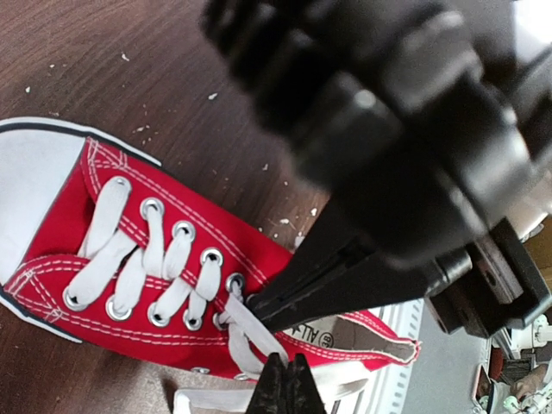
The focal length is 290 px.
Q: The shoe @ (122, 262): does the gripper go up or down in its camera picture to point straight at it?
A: up
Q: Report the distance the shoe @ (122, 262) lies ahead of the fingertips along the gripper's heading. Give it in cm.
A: 1.6
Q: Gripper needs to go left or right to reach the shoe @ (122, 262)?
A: left
